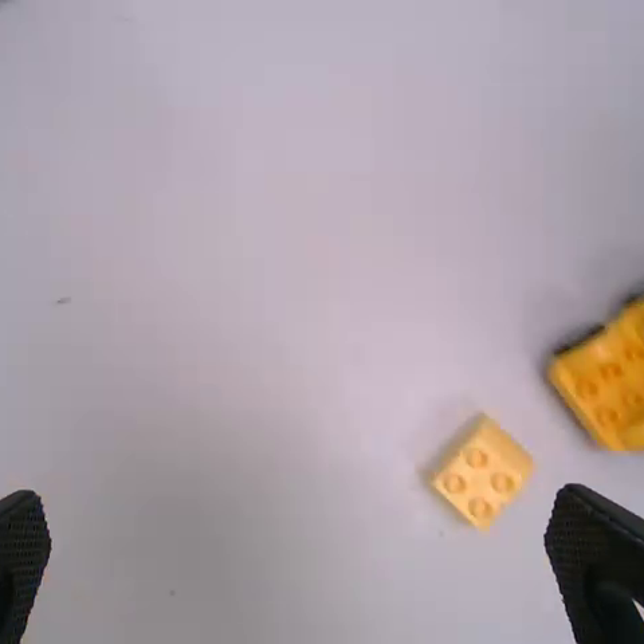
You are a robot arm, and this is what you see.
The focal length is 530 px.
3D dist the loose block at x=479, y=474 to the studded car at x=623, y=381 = 8.5 cm
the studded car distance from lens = 25.5 cm
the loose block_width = 4.5 cm
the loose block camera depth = 24.8 cm
